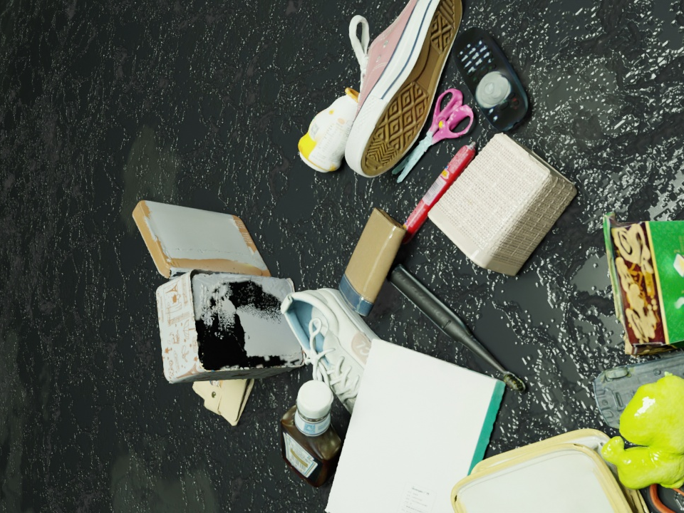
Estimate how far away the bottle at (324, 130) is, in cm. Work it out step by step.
Edge pixels: (348, 87), (323, 172)
Real span across the line of sight ~ 11.5 cm
Span in the image = sqrt((348 - 323)**2 + (172 - 87)**2) = 89 px
Focal length ~ 650 px
Distance from the camera = focal length * real span / span in the image = 650 * 11.5 / 89 = 84.0 cm
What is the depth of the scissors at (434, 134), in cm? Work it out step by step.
Edge pixels: (457, 89), (398, 182)
Real span across the line of sight ~ 13.2 cm
Span in the image = sqrt((457 - 398)**2 + (182 - 89)**2) = 110 px
Distance from the camera = focal length * real span / span in the image = 650 * 13.2 / 110 = 78.0 cm
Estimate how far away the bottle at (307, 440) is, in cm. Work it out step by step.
Edge pixels: (302, 385), (320, 486)
Real span across the line of sight ~ 11.9 cm
Span in the image = sqrt((320 - 302)**2 + (486 - 385)**2) = 103 px
Distance from the camera = focal length * real span / span in the image = 650 * 11.9 / 103 = 75.1 cm
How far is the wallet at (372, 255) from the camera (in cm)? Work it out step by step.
Edge pixels: (391, 217), (351, 305)
Real span across the line of sight ~ 11.7 cm
Span in the image = sqrt((391 - 351)**2 + (305 - 217)**2) = 97 px
Distance from the camera = focal length * real span / span in the image = 650 * 11.7 / 97 = 78.4 cm
